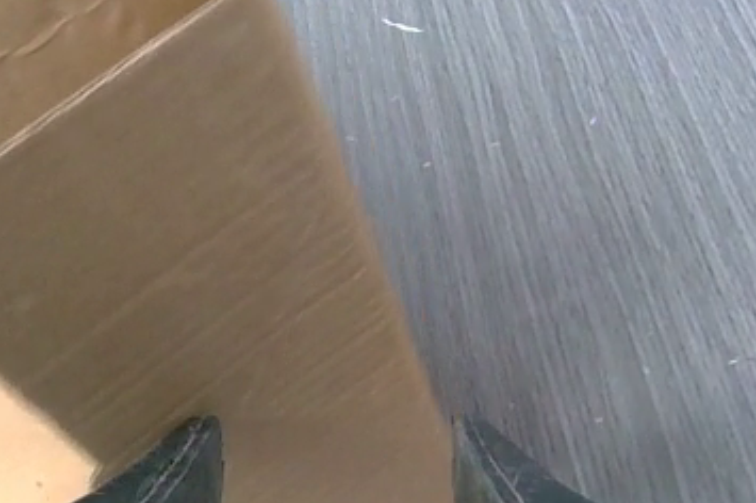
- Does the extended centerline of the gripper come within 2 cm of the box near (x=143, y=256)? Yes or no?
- No
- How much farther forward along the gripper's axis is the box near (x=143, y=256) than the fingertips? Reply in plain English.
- Along the gripper's pointing direction, the box near (x=143, y=256) lies ahead of the fingertips by 7 mm.
